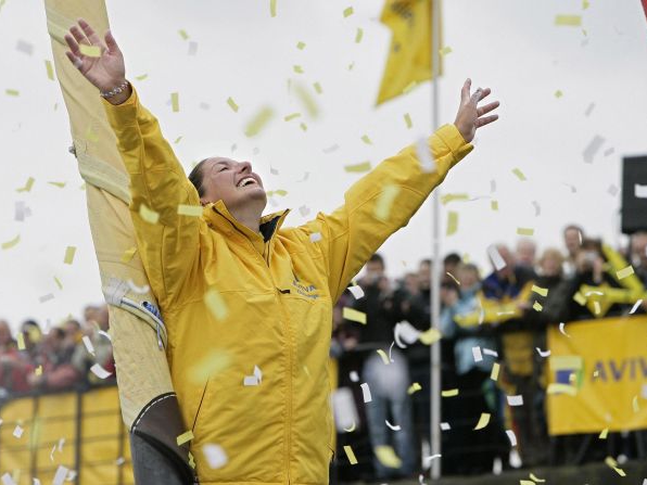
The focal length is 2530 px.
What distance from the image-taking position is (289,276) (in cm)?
999

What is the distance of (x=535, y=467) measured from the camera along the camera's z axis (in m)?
20.5

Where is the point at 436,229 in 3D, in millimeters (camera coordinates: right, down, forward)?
(1067, -123, 23834)

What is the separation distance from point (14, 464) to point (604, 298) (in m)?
7.72

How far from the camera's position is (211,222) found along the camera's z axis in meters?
10.1

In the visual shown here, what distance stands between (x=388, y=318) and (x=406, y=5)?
4.73 metres

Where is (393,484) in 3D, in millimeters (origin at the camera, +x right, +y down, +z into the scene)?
(613, 2118, 22176)

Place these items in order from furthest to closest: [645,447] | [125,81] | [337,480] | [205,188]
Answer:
[337,480] → [645,447] → [205,188] → [125,81]

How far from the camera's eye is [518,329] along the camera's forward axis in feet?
67.9

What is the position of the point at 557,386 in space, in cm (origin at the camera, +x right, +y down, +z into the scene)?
(189, 117, 2046)

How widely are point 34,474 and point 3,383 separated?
3.79ft

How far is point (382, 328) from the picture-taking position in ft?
72.5

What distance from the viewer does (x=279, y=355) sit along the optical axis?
9507 mm

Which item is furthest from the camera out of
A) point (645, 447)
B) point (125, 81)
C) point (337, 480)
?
point (337, 480)

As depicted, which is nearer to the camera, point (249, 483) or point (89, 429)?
point (249, 483)

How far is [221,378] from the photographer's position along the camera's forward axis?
9396mm

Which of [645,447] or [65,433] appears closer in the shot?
[645,447]

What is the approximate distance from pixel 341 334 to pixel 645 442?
14.4ft

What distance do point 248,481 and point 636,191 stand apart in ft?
34.1

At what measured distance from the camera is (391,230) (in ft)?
35.1

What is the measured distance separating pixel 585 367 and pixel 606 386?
339mm

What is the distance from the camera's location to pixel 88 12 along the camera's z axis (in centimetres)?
1064

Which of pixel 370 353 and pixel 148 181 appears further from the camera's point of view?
pixel 370 353
